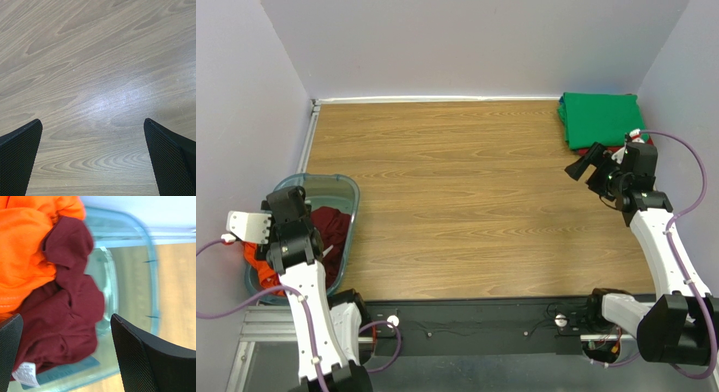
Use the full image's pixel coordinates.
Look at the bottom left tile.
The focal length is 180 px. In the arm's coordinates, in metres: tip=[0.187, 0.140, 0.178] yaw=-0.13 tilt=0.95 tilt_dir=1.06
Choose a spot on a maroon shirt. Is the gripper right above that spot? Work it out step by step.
Maroon shirt: at (74, 294)
Where the gripper would land: (42, 311)
Offset right in the image ≈ 0.053 m
Offset up in the image ≈ 0.020 m
Image right, in the arm's axes = (cos(yaw), sin(yaw)) = (cos(-0.13), sin(-0.13)) = (0.992, -0.130)
Image up, in the arm's axes = (-sin(yaw), cos(yaw)) = (0.130, 0.992)
Move = offset right × image right + offset up × image up = 0.053 × (0.992, -0.130) + 0.020 × (0.130, 0.992) = (0.055, 0.013) m
Goal = tip + move = (0.187, 0.140) + (0.055, 0.013) = (0.242, 0.153) m
Length of the move = √(0.055² + 0.013²) = 0.057 m
Lined up (within 0.02 m)? 0.057 ≥ 0.02, so no
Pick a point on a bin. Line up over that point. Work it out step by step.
Bin: at (152, 277)
Where the gripper would land: (42, 311)
Offset right in the image ≈ 0.201 m
Offset up in the image ≈ 0.049 m
Image right, in the arm's axes = (cos(yaw), sin(yaw)) = (cos(-0.13), sin(-0.13)) = (0.992, -0.130)
Image up, in the arm's axes = (-sin(yaw), cos(yaw)) = (0.130, 0.992)
Move = offset right × image right + offset up × image up = 0.201 × (0.992, -0.130) + 0.049 × (0.130, 0.992) = (0.206, 0.022) m
Goal = tip + move = (0.187, 0.140) + (0.206, 0.022) = (0.393, 0.162) m
Length of the move = √(0.206² + 0.022²) = 0.207 m
Already lined up (within 0.02 m)? 0.207 ≥ 0.02, so no
